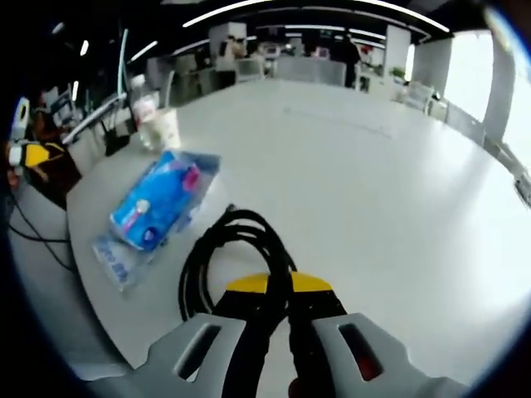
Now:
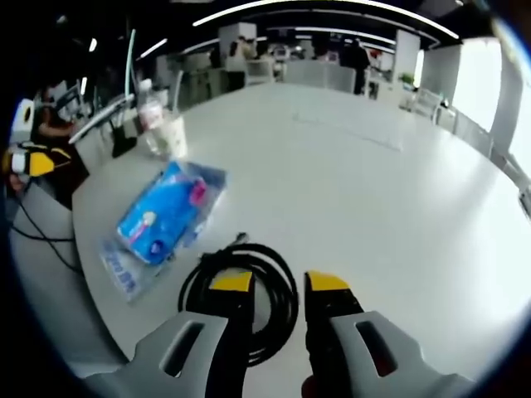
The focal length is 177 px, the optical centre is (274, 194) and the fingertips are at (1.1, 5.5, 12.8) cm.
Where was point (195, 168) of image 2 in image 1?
[188, 156]
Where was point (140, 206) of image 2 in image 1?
[134, 195]
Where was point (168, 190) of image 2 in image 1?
[161, 178]
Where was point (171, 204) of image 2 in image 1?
[164, 191]
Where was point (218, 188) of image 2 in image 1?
[212, 173]
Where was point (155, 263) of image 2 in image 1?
[148, 249]
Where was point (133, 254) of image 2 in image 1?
[127, 244]
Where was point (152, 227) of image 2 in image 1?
[145, 215]
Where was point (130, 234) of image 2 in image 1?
[123, 222]
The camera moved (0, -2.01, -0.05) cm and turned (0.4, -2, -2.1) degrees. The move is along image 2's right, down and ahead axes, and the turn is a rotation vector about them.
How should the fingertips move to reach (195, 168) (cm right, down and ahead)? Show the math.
Same point in image 1: (188, 156)
Lens distortion: too large to triangulate
Depth ≈ 22.5 cm
Right of the camera ≈ -10.9 cm
Down from the camera ≈ -3.5 cm
Offset = (right, down, depth) - fingertips = (-10.9, -3.5, 22.5) - (1.1, 5.5, 12.8) = (-12.0, -9.0, 9.7) cm
Between the fingers? no
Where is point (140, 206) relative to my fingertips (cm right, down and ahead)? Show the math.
Same point in image 1: (134, 195)
Lens distortion: too large to triangulate
Depth ≈ 17.2 cm
Right of the camera ≈ -16.5 cm
Down from the camera ≈ 1.6 cm
Offset = (right, down, depth) - fingertips = (-16.5, 1.6, 17.2) - (1.1, 5.5, 12.8) = (-17.6, -3.9, 4.4) cm
Between the fingers? no
